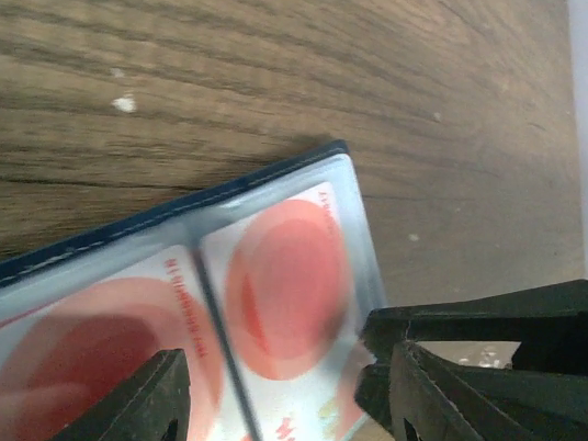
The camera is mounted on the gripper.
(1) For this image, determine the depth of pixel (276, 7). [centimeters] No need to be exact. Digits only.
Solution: 15
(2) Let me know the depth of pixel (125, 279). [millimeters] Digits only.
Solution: 95
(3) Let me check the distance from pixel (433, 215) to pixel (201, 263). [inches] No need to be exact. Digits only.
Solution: 7
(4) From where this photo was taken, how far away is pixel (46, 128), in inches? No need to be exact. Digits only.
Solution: 4
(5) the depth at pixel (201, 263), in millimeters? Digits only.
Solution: 110
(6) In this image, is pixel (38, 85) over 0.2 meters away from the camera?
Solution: no
